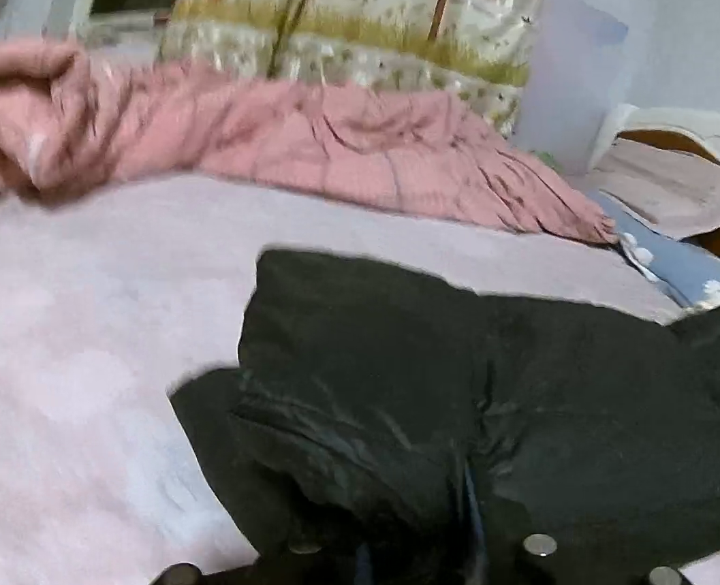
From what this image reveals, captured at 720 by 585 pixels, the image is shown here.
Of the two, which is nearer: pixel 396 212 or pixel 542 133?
pixel 396 212

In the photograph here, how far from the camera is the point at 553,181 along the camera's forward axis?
29.70 inches

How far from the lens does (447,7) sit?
3.754 feet

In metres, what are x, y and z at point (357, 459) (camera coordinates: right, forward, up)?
(-0.002, 0.114, -0.048)

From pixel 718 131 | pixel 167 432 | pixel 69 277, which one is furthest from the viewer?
pixel 718 131

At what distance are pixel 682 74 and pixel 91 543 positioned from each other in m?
1.833

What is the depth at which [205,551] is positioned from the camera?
0.138 m

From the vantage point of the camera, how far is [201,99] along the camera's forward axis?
0.654 meters

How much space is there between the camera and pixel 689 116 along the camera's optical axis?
39.64 inches

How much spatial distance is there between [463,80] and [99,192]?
3.789 feet

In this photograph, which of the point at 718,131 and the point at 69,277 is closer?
the point at 69,277

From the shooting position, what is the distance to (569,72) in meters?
1.323

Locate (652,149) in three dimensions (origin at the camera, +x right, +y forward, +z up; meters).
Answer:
(0.936, 1.089, 0.523)

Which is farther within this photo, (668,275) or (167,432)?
(668,275)

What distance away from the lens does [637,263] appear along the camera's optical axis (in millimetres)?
738

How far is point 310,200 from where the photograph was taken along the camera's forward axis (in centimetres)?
63.2

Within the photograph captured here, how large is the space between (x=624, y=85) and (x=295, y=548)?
1906mm

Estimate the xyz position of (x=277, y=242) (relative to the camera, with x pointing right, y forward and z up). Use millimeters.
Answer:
(-93, 468, 57)

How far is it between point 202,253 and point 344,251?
15.9 cm

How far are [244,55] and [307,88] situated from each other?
45.3cm

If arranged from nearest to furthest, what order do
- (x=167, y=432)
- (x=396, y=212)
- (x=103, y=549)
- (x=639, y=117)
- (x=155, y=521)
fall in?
(x=103, y=549) → (x=155, y=521) → (x=167, y=432) → (x=396, y=212) → (x=639, y=117)

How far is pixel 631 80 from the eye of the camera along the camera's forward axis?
51.72 inches

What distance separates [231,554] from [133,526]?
0.046 metres
